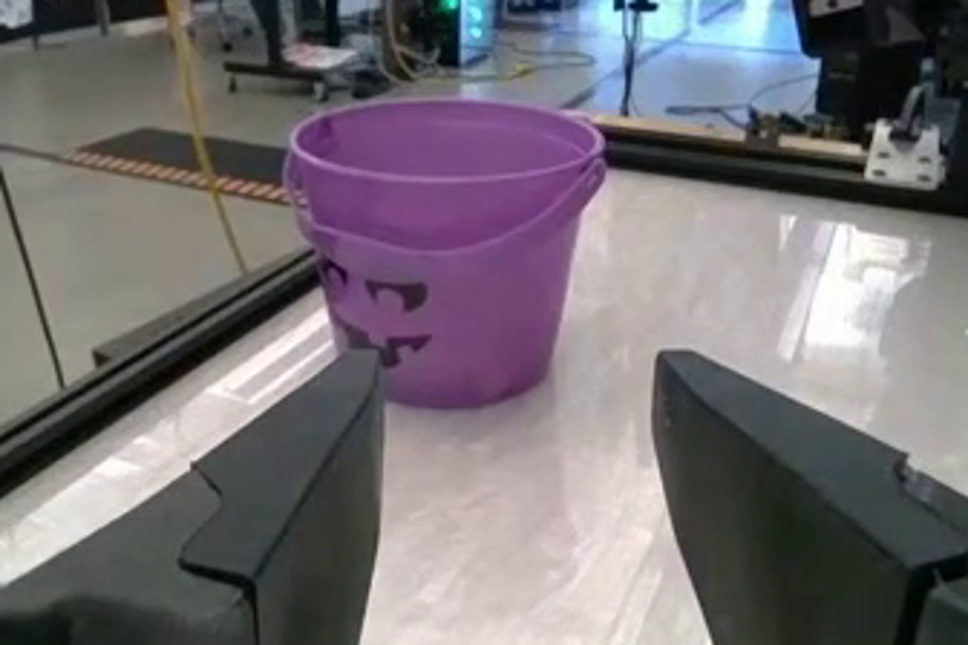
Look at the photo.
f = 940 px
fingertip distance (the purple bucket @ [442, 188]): 27 centimetres.
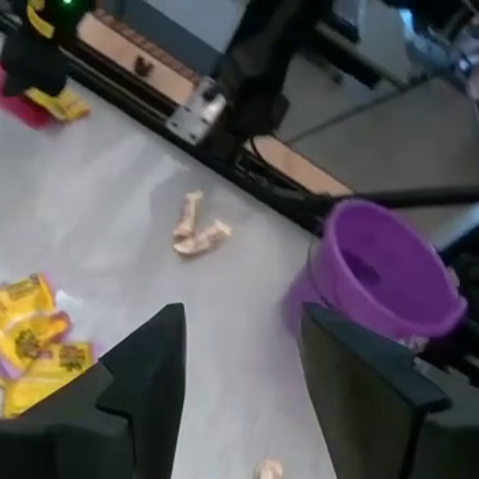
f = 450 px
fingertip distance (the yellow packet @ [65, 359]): 30 centimetres.
